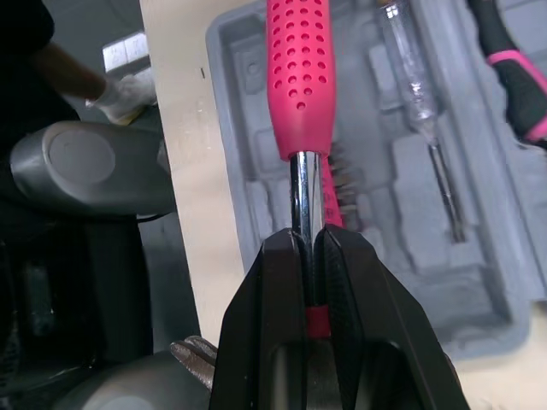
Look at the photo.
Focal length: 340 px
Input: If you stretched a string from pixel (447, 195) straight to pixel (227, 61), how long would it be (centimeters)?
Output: approximately 13.7 centimeters
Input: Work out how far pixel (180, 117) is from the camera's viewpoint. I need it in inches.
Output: approximately 8.3 inches
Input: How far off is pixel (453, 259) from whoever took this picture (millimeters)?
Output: approximately 152 millimeters
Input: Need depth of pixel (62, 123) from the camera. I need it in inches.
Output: approximately 11.6 inches
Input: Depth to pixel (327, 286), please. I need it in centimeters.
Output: approximately 8.4 centimeters
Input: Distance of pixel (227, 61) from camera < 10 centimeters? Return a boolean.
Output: false
